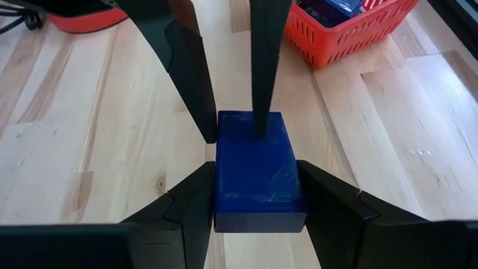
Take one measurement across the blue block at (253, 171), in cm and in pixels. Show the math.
Physical size ≈ 3.2 cm
Edge pixels: (216, 171), (297, 171)
Size in pixels = 297 - 216 = 81 px
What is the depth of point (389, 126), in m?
0.189
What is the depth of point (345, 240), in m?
0.067
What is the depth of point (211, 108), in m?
0.110
